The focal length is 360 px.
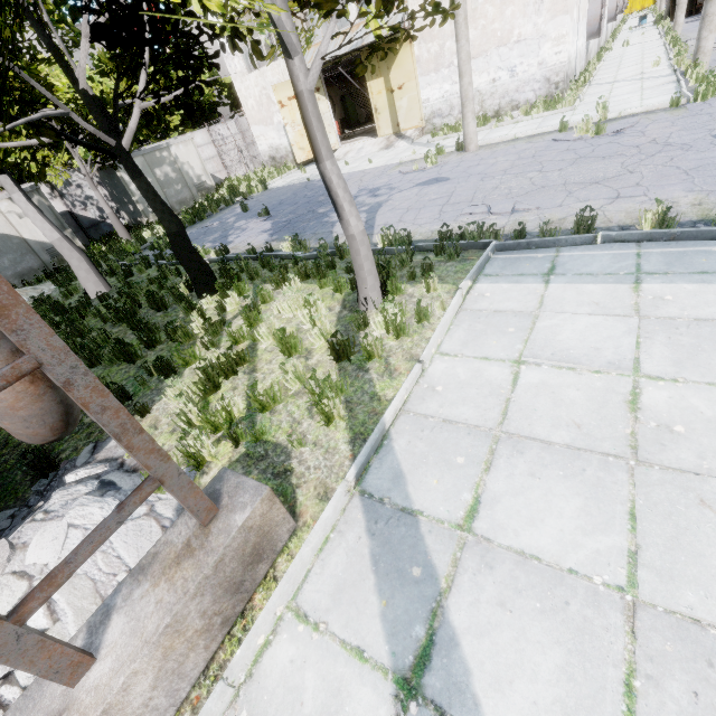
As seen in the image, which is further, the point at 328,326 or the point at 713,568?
the point at 328,326

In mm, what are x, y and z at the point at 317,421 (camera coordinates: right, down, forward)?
(-464, 718, 4066)

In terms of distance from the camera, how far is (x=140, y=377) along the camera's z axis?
611cm

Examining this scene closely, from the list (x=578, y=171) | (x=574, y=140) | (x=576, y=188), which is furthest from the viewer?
(x=574, y=140)

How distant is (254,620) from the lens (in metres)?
2.60

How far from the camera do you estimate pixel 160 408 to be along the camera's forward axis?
5.17m

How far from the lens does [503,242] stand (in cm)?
603

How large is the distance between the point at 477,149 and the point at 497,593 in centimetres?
1425

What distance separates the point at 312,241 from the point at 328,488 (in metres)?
7.69

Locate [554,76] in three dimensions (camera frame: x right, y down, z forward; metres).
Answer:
(8.39, -12.02, 15.29)

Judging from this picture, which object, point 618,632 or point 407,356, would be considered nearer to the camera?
point 618,632

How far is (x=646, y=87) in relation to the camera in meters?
13.1

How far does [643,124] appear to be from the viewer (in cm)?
962

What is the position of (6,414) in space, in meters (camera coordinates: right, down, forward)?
(-2.93, 0.47, 2.98)

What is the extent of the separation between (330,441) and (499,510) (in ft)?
5.71

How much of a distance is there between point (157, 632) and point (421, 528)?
184 centimetres

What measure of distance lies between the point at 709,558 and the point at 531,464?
1.10 m

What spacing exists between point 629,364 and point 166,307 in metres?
8.68

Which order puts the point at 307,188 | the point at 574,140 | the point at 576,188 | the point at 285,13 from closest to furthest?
the point at 285,13 < the point at 576,188 < the point at 574,140 < the point at 307,188

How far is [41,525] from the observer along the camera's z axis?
3240 mm

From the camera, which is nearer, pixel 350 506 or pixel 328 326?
pixel 350 506

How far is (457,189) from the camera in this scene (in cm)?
966

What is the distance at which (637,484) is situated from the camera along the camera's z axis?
259 cm
